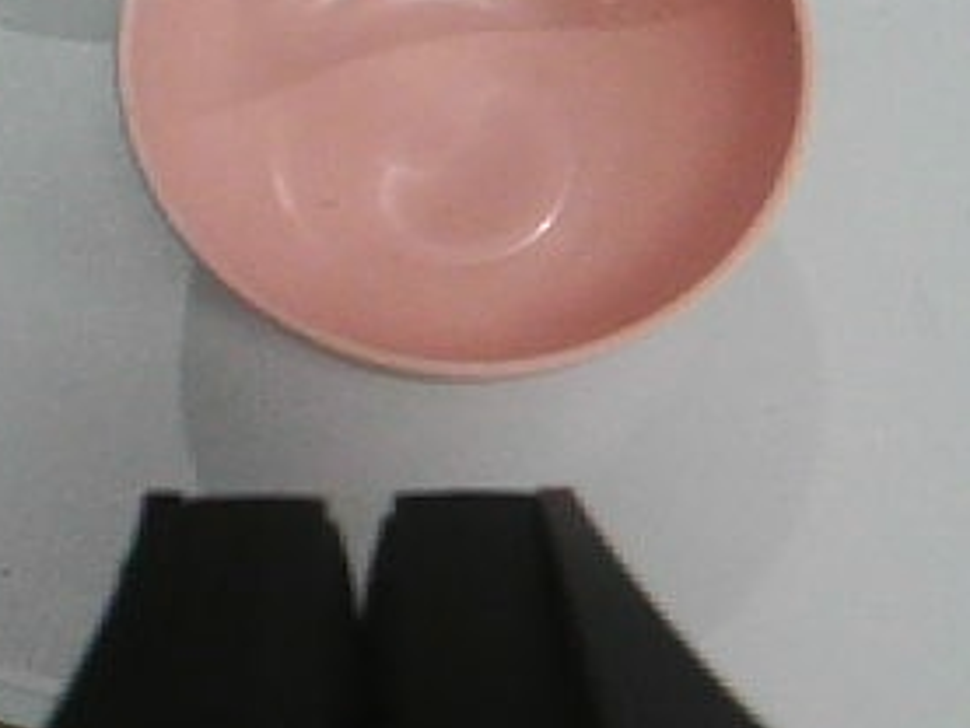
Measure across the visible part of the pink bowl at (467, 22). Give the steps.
Actual size ≈ 13.4 cm
Edges: (120, 66), (807, 66)
Apparent size = 807 - 120 = 687 px
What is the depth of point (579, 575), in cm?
9.8
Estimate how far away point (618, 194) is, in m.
0.372
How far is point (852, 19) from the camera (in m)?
0.403
